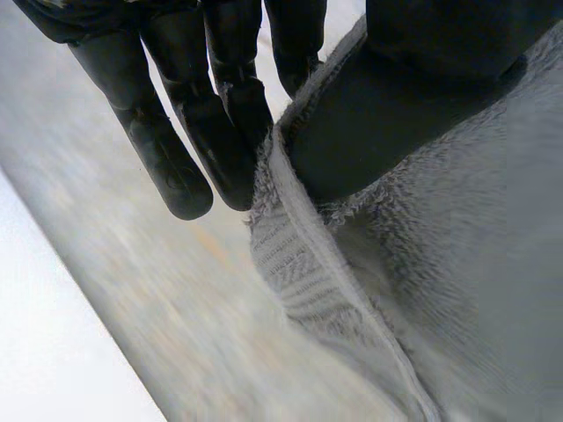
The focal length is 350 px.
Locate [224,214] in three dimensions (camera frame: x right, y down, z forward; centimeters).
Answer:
(-9.5, 0.2, 57.0)

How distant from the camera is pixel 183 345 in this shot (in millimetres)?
533

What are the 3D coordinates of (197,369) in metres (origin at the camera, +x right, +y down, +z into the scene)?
(-0.128, 0.236, 0.519)

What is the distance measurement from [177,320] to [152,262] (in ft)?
0.35

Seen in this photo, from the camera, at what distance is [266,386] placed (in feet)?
1.61

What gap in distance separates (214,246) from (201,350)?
0.16m

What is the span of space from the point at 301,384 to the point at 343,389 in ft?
0.19

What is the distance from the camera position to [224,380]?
50.6cm

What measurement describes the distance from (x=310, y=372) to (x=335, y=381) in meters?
0.04

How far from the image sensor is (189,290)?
0.55m

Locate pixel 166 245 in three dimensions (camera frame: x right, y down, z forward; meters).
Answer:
(-0.195, 0.054, 0.580)

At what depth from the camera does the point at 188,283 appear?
21.90 inches

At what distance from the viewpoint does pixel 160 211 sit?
59.6 centimetres

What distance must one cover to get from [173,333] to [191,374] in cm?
6.8

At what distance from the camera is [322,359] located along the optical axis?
0.48 meters

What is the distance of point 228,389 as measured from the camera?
50.1 cm

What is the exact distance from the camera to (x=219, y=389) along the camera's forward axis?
1.655ft

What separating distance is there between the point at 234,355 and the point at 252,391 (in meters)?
0.06
